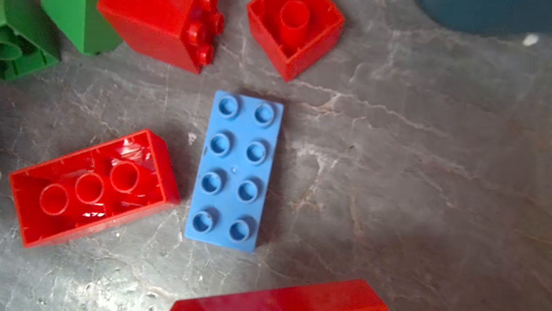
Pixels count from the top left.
1. After a horizontal flip of the image, would the flat blue brick seen at <235, 170> sit on the right side of the upside-down red brick seen at <93, 187>?
no
2. Splitting the picture with one vertical line so the flat blue brick seen at <235, 170> and the upside-down red brick seen at <93, 187> land on different sides, which side gets the flat blue brick seen at <235, 170>: left or right?
right
